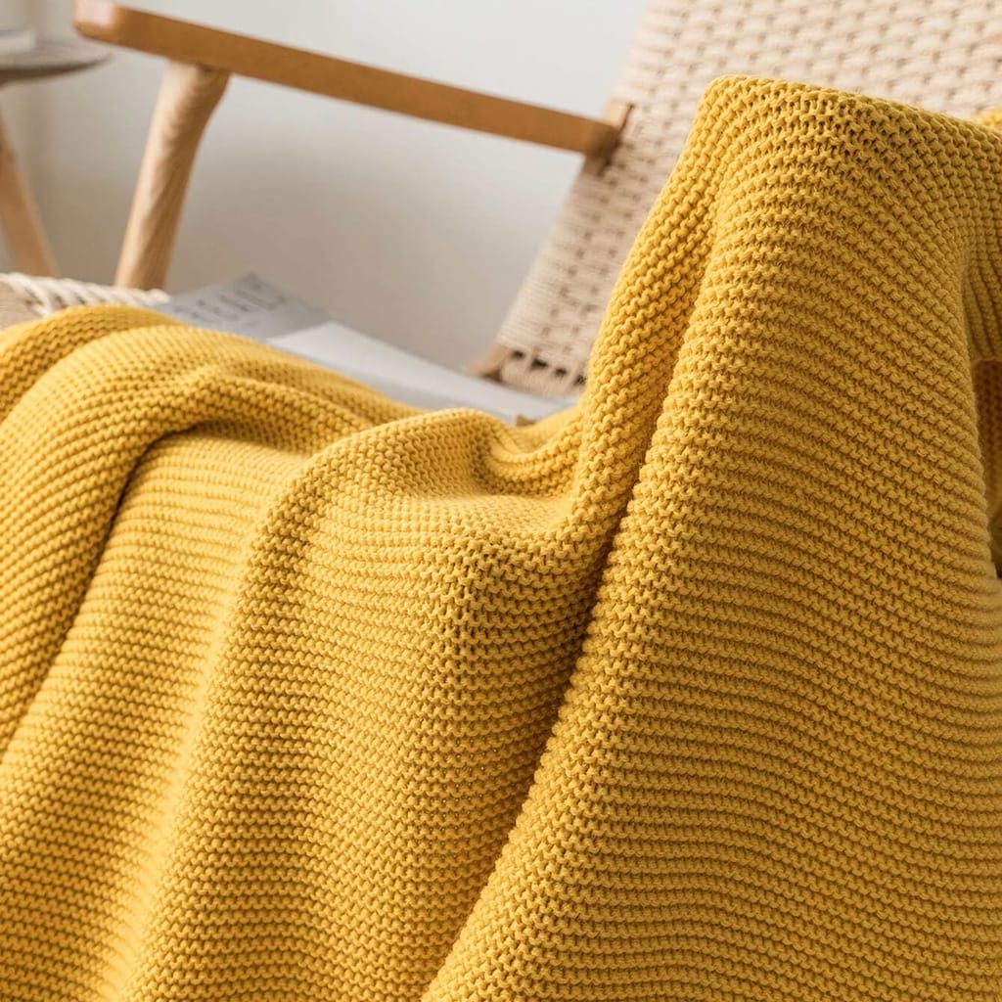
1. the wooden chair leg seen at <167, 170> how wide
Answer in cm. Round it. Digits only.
4
